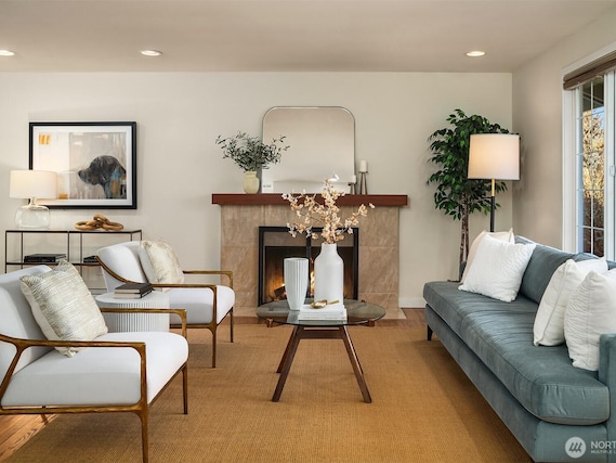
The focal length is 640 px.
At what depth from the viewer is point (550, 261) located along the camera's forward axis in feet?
13.1

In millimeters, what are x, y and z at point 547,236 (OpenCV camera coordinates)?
(2141, 48, 5736)

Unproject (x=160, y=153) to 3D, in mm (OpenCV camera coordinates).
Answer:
(-1554, -823, 6834)

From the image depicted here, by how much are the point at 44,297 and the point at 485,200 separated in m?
4.83

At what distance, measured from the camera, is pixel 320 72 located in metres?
6.70

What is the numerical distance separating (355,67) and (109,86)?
2.59 m

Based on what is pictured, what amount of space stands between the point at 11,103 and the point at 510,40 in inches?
199

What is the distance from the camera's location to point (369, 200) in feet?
21.1

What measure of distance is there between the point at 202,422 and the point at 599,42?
379 cm

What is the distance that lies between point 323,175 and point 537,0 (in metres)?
2.96

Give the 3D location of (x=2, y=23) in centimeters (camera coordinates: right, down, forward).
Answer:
(-233, -158, 495)

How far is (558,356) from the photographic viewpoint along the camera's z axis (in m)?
2.85

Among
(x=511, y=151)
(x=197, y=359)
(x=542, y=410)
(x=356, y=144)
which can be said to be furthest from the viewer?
(x=356, y=144)

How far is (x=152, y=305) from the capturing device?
3830mm

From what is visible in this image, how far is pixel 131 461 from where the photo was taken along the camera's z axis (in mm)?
2808

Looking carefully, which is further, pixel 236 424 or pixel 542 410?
pixel 236 424

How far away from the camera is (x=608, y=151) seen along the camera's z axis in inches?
185

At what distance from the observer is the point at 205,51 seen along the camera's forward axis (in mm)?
5824

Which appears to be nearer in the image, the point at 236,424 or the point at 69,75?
the point at 236,424

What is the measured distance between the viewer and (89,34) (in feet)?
17.2

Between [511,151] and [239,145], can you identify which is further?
[239,145]

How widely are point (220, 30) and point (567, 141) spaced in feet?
9.76

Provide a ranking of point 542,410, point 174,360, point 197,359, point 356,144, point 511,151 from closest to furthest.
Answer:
1. point 542,410
2. point 174,360
3. point 197,359
4. point 511,151
5. point 356,144
